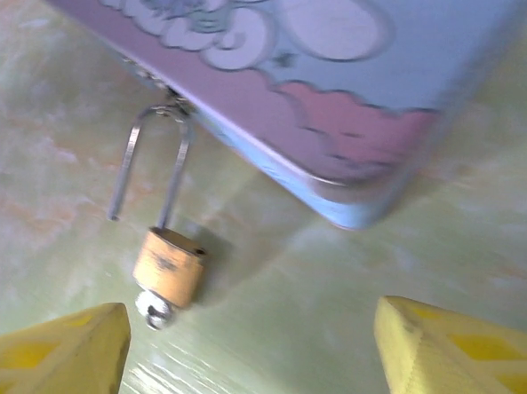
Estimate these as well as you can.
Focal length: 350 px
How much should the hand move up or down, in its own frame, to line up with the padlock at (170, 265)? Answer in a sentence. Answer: Go 2.2 cm down.
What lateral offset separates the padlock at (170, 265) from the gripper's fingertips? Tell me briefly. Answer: 3.4 cm left.
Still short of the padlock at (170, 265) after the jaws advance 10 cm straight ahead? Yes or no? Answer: No
